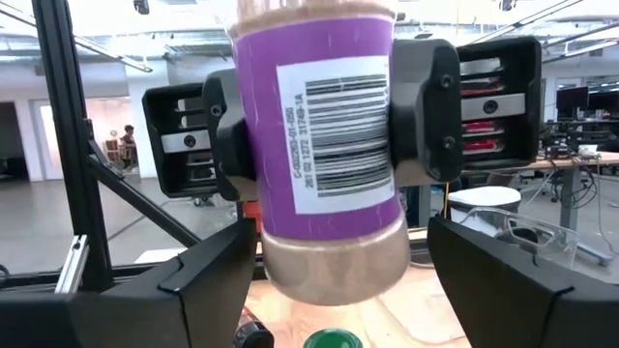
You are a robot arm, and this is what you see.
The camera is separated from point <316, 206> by 3.1 inches.
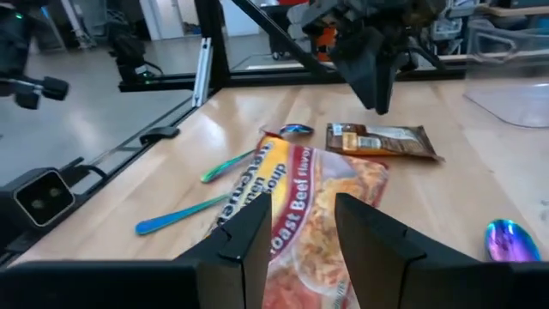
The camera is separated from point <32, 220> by 10.0 inches.
